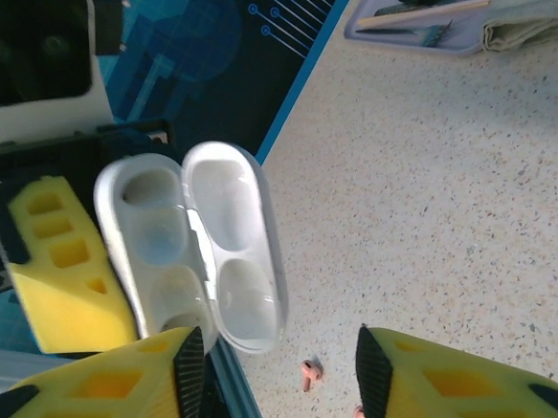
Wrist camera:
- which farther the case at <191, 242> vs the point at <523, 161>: The point at <523, 161>
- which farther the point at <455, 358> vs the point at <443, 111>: The point at <443, 111>
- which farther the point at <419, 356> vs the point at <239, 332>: The point at <239, 332>
